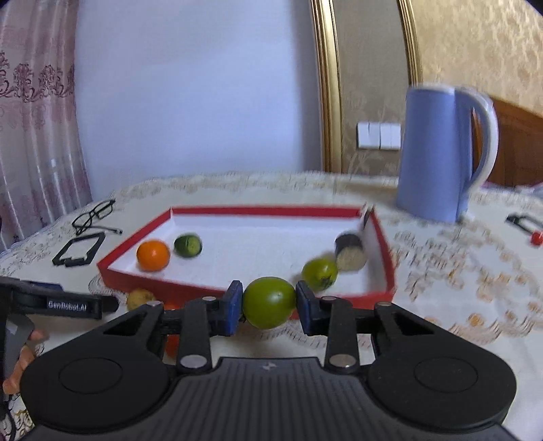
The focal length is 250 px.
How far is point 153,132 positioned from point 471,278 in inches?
46.56

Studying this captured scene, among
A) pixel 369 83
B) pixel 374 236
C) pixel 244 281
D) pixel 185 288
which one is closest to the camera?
pixel 185 288

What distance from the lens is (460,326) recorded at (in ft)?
0.543

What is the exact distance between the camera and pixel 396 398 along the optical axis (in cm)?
4.0

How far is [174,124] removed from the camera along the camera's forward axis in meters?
0.981

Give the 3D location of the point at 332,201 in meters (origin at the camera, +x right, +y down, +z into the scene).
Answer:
(0.123, -0.048, 0.478)

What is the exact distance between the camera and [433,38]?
0.668 meters

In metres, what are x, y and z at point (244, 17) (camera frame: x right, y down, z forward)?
(-0.097, -0.857, 0.778)

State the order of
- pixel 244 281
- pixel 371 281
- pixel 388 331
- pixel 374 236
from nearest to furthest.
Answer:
pixel 388 331, pixel 371 281, pixel 244 281, pixel 374 236

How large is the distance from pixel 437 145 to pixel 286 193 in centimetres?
32.2

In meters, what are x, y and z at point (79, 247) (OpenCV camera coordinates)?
(-0.344, 0.039, 0.370)

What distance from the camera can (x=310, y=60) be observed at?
82.8 cm

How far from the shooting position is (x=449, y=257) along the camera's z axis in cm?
26.4

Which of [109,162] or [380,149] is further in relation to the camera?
[109,162]

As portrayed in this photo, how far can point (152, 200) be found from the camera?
0.586 metres

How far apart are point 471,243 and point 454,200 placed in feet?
0.280

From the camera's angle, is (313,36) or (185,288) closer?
(185,288)

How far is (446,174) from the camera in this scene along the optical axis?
1.078ft

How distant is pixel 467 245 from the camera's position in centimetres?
28.2

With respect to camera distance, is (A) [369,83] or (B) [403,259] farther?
(A) [369,83]

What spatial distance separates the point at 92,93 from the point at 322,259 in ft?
4.477

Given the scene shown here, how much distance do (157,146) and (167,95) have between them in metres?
0.233

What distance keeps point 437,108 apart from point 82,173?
1488 millimetres
